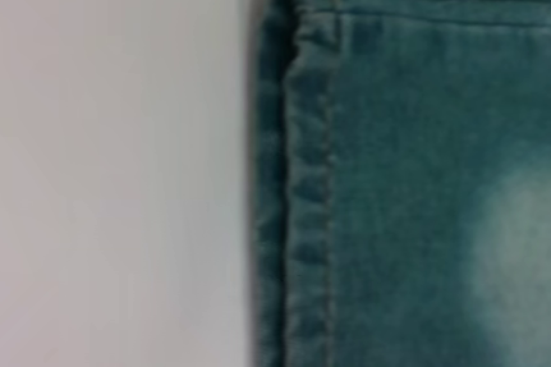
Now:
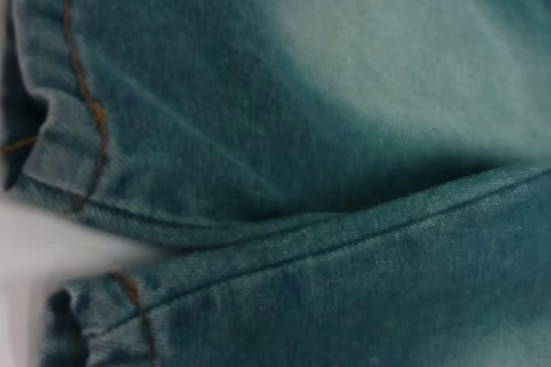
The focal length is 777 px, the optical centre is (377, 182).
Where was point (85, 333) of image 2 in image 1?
[298, 9]
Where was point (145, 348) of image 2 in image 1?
[334, 40]
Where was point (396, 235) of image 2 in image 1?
[520, 31]
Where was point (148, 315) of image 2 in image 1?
[340, 16]
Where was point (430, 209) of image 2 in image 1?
[549, 19]
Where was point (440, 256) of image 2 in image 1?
[547, 63]
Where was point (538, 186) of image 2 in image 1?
out of view
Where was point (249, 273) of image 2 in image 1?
[409, 18]
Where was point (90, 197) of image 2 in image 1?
out of view
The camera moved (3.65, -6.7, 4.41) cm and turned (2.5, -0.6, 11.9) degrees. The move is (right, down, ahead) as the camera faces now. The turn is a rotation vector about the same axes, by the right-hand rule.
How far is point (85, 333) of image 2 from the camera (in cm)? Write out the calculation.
Match in image 1: (298, 9)
Lens distortion: small
Corrected for the turn = (298, 9) rotated by (-2.5, 0.6, -11.9) degrees = (277, 63)
Parallax in y = 63 - 333 = -270 px
Pixels from centre = 63 - 182 = -119 px
Depth = (focal length · move down - pixels from centre · move ahead) / parallax = (777 · (-6.7) - (-119) · 4.41) / (-270) = (-5205.9 - (-524.79)) / (-270) = -4681.11 / (-270) = 17.3 cm
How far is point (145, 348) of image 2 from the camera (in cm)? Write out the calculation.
Match in image 1: (334, 40)
Lens distortion: small
Corrected for the turn = (334, 40) rotated by (-2.5, 0.6, -11.9) degrees = (318, 86)
Parallax in y = 86 - 348 = -262 px
Pixels from centre = 86 - 182 = -96 px
Depth = (focal length · move down - pixels from centre · move ahead) / parallax = (777 · (-6.7) - (-96) · 4.41) / (-262) = (-5205.9 - (-423.36)) / (-262) = -4782.54 / (-262) = 18.3 cm
